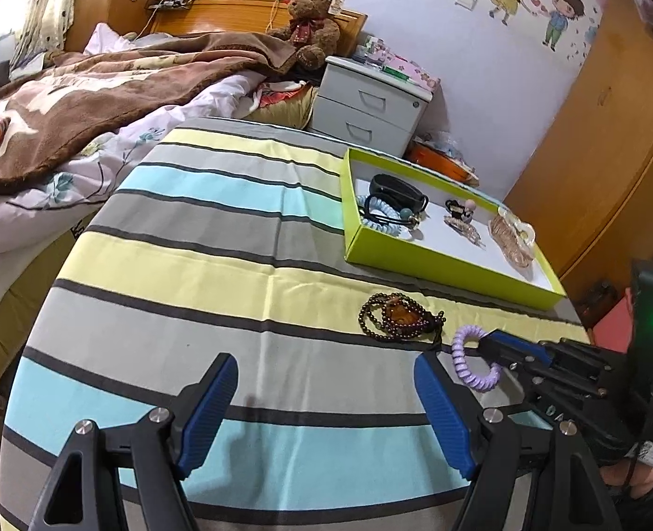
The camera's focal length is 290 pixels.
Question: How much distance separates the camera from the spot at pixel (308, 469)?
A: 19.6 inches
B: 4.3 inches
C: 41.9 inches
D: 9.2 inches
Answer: B

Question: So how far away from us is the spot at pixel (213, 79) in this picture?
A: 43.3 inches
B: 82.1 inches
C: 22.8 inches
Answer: C

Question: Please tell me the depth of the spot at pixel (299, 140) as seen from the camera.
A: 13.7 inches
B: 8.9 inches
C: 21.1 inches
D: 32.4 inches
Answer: A

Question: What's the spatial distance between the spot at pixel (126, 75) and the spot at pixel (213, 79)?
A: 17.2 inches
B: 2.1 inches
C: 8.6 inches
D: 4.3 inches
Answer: A

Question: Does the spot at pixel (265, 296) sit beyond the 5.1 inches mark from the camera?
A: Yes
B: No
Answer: A

